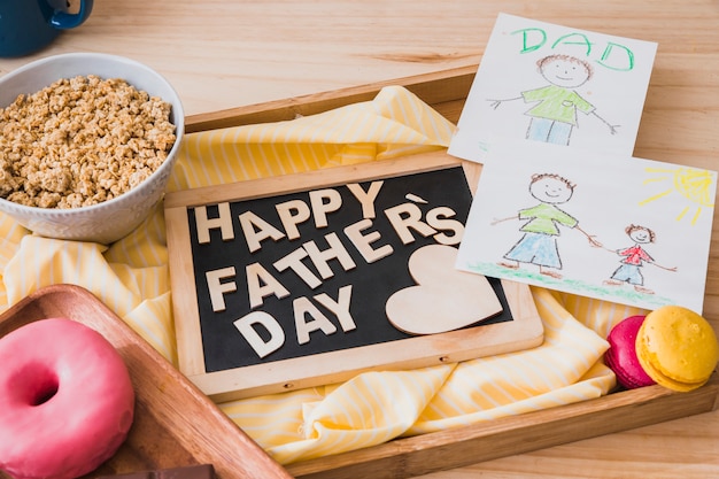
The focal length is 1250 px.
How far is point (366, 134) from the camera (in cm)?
88.1
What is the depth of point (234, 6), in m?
1.041
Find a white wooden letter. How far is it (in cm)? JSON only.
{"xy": [256, 338], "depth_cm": 78.2}
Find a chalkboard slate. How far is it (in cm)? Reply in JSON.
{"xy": [314, 270], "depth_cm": 81.7}
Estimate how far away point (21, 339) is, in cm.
73.7
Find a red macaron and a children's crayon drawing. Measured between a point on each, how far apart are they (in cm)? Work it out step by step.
Red macaron: at (626, 354), depth ≈ 77.4 cm
Children's crayon drawing: at (593, 225), depth ≈ 84.3 cm
Difference across the image ≈ 8.1 cm
Depth difference = 84.3 − 77.4 = 6.9 cm
Straight-line distance = √(difference across the image² + depth difference²) = √(8.1² + 6.9²) = 10.6 cm
